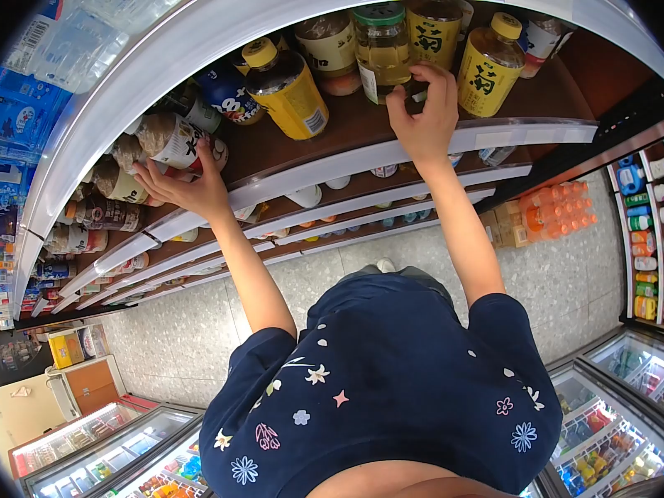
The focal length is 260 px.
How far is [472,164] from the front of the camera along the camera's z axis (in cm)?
57.2

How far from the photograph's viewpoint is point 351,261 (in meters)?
1.496

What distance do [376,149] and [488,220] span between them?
41.05 inches

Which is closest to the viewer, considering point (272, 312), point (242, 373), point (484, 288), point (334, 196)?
point (242, 373)

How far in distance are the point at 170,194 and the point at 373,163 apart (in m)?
0.286

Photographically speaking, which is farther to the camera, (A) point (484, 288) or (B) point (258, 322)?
(B) point (258, 322)

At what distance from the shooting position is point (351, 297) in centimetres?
44.4

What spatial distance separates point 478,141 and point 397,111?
0.150m

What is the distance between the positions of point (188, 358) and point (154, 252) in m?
1.637

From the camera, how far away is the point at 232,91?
267mm

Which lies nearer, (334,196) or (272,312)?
(272,312)

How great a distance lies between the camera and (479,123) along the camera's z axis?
0.269 metres

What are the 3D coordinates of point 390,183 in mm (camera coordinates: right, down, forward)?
(155, -178, 655)

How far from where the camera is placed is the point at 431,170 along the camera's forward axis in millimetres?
288

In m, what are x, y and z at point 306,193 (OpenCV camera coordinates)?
(-0.057, -0.126, 0.567)

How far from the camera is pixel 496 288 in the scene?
0.312 metres

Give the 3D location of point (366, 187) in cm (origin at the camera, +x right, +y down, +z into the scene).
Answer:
(9.0, -16.4, 65.5)

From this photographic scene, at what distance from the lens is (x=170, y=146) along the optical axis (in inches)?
9.85

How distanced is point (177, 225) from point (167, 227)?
2.5 centimetres

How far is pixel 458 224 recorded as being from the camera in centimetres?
31.3

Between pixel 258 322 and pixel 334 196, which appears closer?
pixel 258 322

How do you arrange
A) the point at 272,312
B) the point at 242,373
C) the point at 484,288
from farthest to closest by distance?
1. the point at 272,312
2. the point at 484,288
3. the point at 242,373

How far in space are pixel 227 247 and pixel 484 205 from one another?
1154 millimetres
